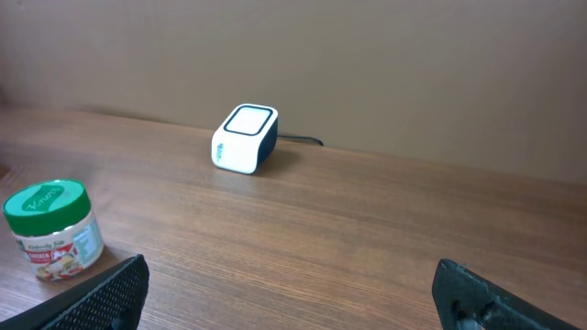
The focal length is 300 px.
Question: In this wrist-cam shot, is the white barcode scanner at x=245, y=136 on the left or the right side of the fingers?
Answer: left

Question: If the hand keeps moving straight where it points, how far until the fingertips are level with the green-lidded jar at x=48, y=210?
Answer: approx. 6.1 inches

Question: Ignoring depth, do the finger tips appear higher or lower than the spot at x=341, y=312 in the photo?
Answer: higher

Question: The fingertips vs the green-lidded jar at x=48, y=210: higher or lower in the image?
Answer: lower

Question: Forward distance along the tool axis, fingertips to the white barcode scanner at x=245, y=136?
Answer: approx. 16.0 inches

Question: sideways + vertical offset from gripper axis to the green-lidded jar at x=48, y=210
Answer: left 8.8 inches and down 3.1 inches

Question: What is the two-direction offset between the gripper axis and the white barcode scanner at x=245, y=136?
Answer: left 3.1 inches and down 3.7 inches

